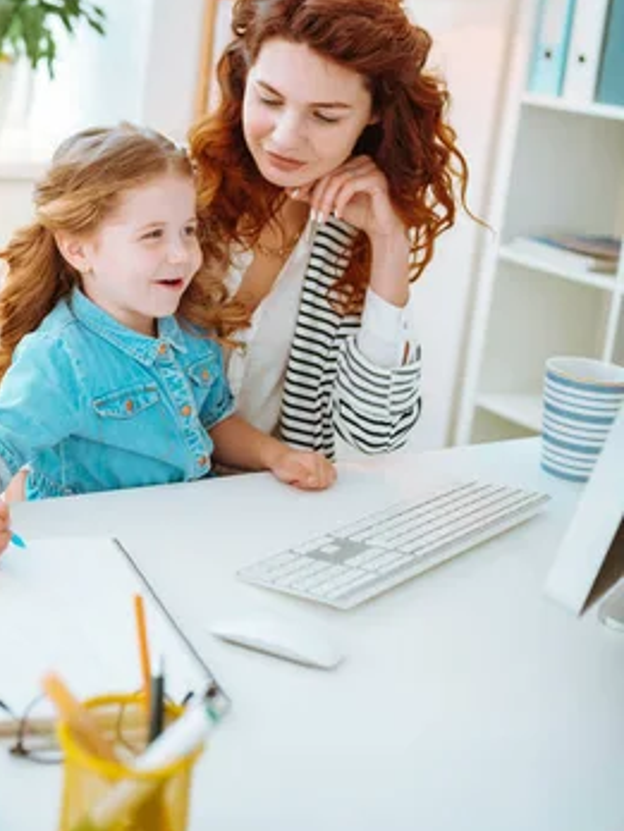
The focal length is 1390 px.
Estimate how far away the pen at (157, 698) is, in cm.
83.6
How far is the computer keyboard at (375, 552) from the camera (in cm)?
132.5
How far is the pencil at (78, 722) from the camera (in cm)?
80.8
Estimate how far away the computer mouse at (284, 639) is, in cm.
110.0
